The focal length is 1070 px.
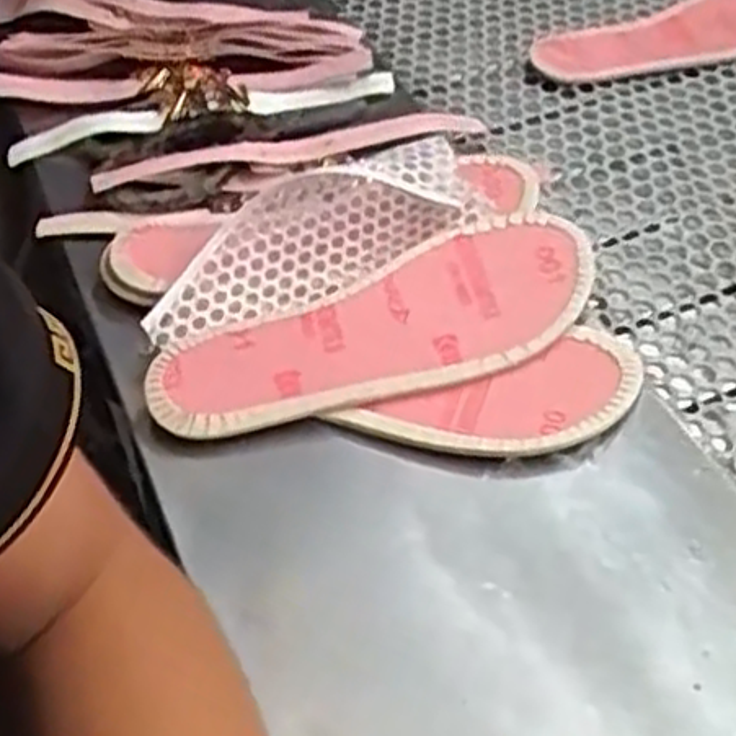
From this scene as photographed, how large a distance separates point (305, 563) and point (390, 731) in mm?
90

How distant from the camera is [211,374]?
541mm

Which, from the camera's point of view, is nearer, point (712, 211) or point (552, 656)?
point (552, 656)

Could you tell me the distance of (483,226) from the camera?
591 millimetres

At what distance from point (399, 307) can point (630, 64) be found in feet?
1.075

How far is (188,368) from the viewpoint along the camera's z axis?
1.773 ft

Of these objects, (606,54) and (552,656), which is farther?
(606,54)

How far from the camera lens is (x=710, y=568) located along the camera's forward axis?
0.481 m

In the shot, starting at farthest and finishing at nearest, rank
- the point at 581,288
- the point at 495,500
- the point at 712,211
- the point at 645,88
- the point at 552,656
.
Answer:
the point at 645,88 > the point at 712,211 > the point at 581,288 > the point at 495,500 > the point at 552,656

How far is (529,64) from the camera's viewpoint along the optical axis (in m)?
0.769

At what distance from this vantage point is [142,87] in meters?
0.714

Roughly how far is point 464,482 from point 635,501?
0.081 meters

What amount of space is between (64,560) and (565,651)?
23.2cm

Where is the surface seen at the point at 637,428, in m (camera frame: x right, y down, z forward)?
(0.131, 0.029, 0.521)

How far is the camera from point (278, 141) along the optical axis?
0.675m

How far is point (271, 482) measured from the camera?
1.728 feet

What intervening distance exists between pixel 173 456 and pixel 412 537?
126 mm

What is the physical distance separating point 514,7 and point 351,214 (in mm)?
328

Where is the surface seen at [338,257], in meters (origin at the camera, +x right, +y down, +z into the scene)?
(-0.016, -0.062, 0.593)

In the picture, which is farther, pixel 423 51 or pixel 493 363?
pixel 423 51

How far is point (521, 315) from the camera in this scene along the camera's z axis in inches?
22.05

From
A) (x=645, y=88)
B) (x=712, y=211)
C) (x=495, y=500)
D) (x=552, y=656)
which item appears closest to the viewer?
(x=552, y=656)

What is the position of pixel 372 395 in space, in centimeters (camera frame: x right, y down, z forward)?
(0.2, 1.4, 53.9)
